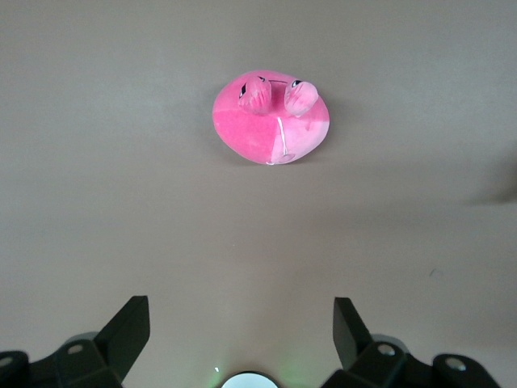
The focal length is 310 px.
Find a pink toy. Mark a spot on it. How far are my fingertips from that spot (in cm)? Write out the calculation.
Where the fingertips would meet: at (241, 315), depth ~ 16.4 cm
Pink toy: at (270, 120), depth ~ 45.4 cm
Forward = object depth - fingertip depth = 45.4 - 16.4 = 29.0 cm
Right of the fingertips ~ 2.4 cm
Down from the fingertips ~ -17.3 cm
Total distance = sqrt(forward**2 + right**2 + down**2) = sqrt(29.0**2 + 2.4**2 + (-17.3)**2) = 33.9 cm
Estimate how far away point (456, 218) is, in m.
0.615
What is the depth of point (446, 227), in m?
0.620
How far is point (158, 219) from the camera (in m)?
0.642
